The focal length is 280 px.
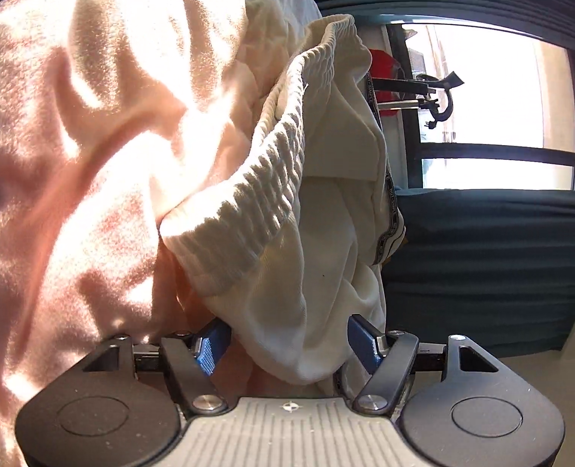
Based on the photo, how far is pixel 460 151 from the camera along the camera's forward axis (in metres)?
1.420

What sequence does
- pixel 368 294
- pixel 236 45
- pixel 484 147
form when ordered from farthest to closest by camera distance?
pixel 484 147 → pixel 368 294 → pixel 236 45

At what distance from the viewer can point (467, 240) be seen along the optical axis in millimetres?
1445

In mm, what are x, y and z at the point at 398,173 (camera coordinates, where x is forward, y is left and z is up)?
(1485, -623, 342)

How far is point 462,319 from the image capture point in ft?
5.488

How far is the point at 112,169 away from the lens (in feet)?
0.322

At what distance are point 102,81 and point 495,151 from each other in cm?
189.3

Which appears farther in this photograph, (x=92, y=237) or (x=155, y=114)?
(x=155, y=114)

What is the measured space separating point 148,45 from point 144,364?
138mm

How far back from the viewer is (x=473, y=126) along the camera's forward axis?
135.2 centimetres

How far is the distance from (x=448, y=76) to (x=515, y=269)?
1293 mm

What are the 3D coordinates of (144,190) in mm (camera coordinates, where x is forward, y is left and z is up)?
(111, 62, 19)

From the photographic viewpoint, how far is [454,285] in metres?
1.594

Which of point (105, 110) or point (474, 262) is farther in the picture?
point (474, 262)

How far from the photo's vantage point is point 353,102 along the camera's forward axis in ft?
0.813

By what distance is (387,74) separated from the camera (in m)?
1.111

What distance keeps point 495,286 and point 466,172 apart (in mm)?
789
